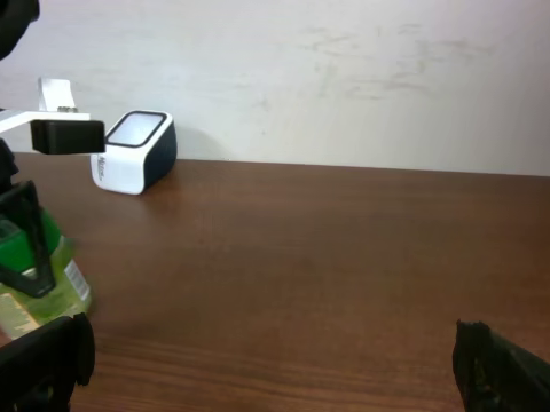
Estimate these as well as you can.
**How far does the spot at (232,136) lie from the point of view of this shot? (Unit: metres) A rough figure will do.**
approx. 0.62 m

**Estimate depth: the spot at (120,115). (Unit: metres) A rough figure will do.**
approx. 0.62 m

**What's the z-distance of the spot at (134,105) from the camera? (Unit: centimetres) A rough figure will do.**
approx. 61 cm

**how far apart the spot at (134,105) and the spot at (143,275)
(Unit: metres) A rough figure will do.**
approx. 0.35 m

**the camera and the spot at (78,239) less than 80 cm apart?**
yes

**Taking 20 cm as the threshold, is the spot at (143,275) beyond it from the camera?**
yes

